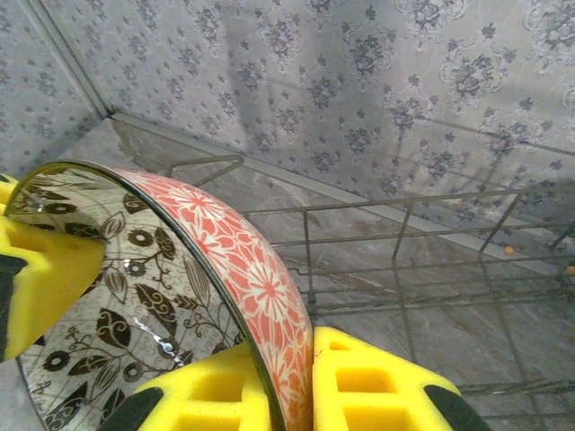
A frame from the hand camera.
Between point (459,21) and point (545,296), which is further from where the shot was taken?
A. point (459,21)
B. point (545,296)
B

Please give distance of point (545,296) from point (15,56).
A. 37 inches
B. 25 inches
A

how far away is point (247,284) from the camera in this shot
A. 5 inches
B. 3 inches
C. 21 inches
D. 10 inches
B

How far apart are point (372,32) and point (327,241) in real space, point to point?
A. 11 inches
B. 7 inches
A

